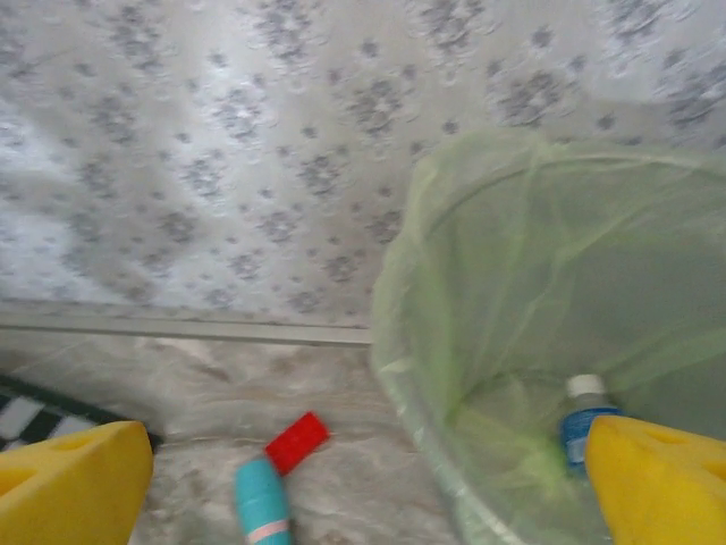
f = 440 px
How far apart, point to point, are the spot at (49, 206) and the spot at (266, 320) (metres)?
0.278 m
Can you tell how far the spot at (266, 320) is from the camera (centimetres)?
59.3 cm
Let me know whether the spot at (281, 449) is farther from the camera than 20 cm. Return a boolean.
true
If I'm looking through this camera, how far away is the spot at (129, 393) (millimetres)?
542 mm
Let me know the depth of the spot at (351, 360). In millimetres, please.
538 mm
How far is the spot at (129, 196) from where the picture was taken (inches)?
17.9 in
